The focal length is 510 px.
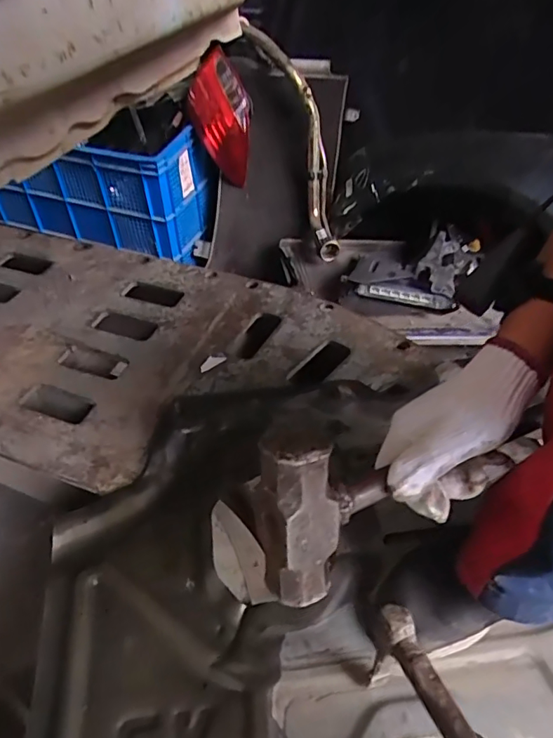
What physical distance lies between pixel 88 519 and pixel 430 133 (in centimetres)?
157.8

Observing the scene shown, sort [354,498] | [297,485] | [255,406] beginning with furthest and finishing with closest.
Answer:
[255,406] > [354,498] > [297,485]

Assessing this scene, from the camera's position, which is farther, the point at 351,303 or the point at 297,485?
the point at 351,303

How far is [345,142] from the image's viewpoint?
173.1 cm

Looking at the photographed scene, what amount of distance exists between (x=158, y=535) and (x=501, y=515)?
1.210 feet

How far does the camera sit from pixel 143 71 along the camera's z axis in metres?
0.349

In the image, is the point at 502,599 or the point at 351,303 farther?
the point at 351,303

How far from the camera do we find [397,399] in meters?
0.717

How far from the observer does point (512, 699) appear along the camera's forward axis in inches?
18.55

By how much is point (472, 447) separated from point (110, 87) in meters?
0.344

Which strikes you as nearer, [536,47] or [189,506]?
[189,506]

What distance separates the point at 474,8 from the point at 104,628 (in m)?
1.849

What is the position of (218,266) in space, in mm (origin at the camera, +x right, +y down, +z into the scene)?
(-215, -372, 1856)

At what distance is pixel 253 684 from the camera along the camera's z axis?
47.5cm

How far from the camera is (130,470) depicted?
65.8cm

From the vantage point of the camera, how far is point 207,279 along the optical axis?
3.193ft

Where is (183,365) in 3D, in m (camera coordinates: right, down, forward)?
(-0.149, -0.005, 0.800)

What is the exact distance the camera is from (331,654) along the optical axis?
496 mm

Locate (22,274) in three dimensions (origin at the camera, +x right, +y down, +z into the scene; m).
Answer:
(-0.512, -0.190, 0.994)

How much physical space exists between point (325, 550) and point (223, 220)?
1664 millimetres

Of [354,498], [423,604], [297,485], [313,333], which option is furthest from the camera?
[313,333]

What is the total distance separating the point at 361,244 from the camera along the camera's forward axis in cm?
174.9

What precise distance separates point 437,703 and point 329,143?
1.659 metres
